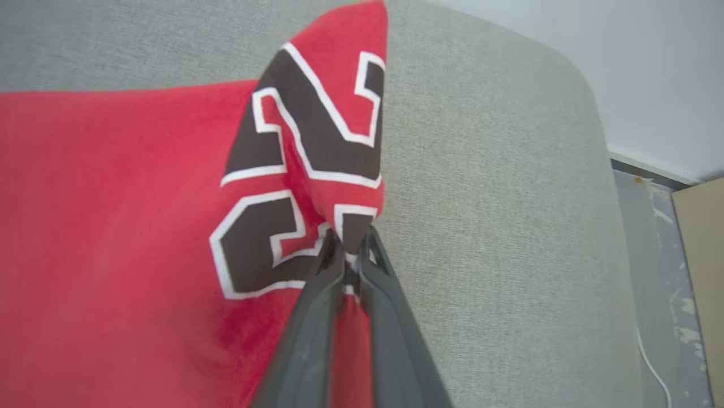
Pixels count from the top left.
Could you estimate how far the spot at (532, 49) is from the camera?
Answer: 12.8 inches
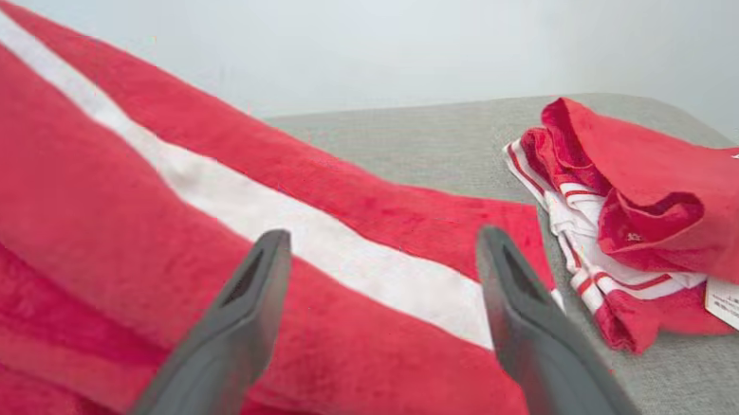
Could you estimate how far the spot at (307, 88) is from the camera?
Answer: 25.0 inches
